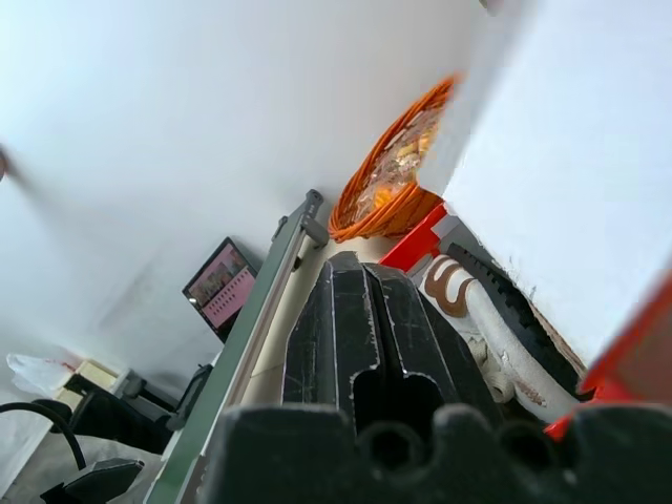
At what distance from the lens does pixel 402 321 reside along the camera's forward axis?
72mm

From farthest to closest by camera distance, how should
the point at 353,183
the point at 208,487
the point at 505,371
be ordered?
1. the point at 353,183
2. the point at 505,371
3. the point at 208,487

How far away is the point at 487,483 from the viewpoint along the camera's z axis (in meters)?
0.05

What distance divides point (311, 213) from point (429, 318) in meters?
0.72

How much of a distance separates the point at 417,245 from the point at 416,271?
0.072 feet

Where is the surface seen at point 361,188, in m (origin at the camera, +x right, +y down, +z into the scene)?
(0.045, -0.094, 0.653)

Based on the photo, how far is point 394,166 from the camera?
0.55 meters

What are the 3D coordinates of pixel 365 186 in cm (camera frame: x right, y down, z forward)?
(5.1, -9.8, 65.4)

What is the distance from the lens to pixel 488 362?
22.0cm

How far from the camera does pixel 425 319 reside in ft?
0.24

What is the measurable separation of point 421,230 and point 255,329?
28.2cm

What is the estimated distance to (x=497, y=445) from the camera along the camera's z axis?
0.06 m

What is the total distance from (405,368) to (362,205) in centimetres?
56.8

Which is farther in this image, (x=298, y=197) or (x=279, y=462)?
(x=298, y=197)

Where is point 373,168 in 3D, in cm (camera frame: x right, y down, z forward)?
(6.4, -12.8, 66.3)

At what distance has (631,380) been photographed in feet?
0.50

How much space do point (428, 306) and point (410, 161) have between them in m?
0.46

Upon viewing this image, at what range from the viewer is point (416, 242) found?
33.4cm

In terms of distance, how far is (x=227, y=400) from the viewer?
1.411 ft

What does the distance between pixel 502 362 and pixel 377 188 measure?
0.40 meters

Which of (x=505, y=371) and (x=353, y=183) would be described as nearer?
(x=505, y=371)

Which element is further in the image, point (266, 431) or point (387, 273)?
point (387, 273)

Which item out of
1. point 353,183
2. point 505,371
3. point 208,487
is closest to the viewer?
point 208,487
